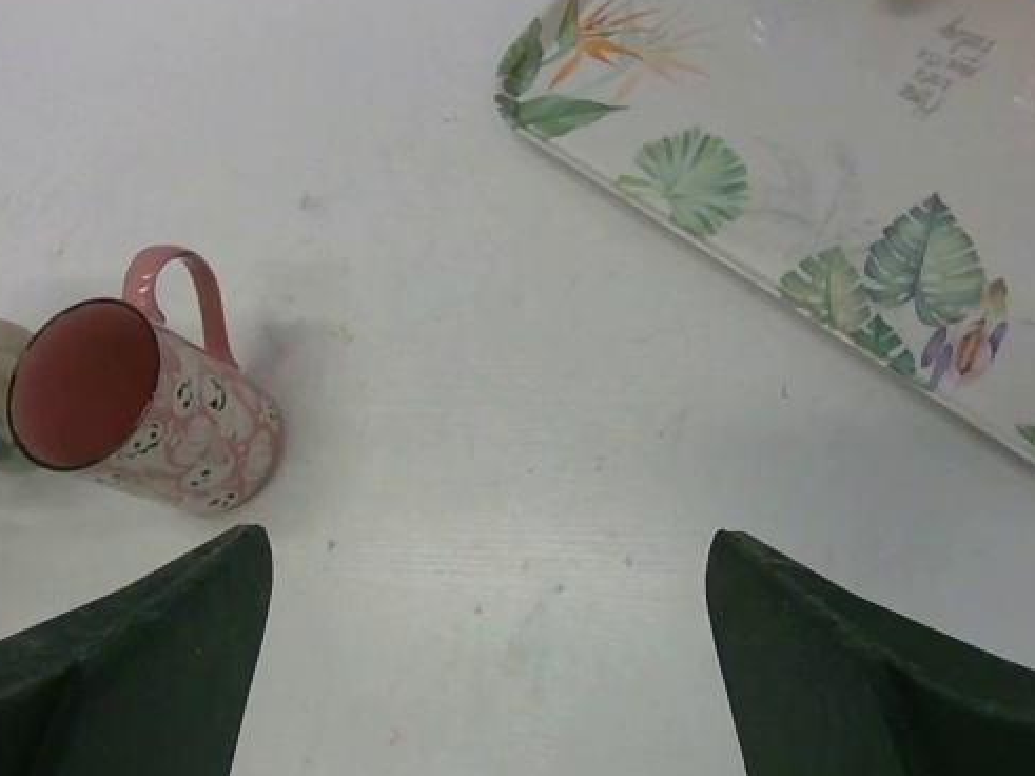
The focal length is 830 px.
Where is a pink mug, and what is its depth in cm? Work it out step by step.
Pixel: (116, 401)
Endpoints: (88, 302), (185, 507)
Apparent size = sqrt((185 - 88)**2 + (507 - 302)**2) = 227 px
Real size ~ 11.8 cm
Depth = focal length * real size / apparent size = 830 * 11.8 / 227 = 43.1 cm
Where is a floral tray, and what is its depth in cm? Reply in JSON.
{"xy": [941, 169], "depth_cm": 42.3}
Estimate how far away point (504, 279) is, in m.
0.480
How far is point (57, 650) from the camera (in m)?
0.087
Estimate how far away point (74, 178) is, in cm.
59.1
